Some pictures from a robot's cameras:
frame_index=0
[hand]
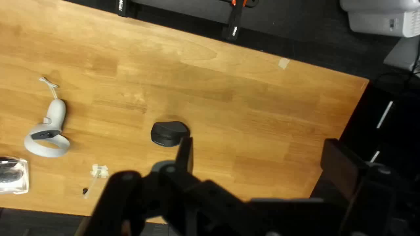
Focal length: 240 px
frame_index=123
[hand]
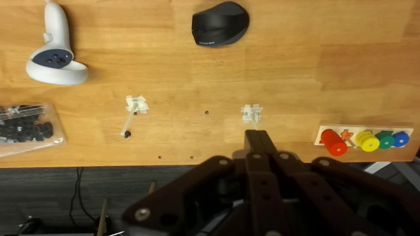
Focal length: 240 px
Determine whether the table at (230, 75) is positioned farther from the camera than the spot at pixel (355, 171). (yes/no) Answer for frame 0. yes
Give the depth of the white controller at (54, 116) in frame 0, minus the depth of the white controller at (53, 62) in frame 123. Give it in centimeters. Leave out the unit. 13.2
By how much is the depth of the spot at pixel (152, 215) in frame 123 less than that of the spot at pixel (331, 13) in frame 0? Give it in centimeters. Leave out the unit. 124.4
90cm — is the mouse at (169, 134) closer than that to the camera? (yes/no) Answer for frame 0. yes
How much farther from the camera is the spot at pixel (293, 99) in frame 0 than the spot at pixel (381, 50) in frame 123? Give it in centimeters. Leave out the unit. 19.2
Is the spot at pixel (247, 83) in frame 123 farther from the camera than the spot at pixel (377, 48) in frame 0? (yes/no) no
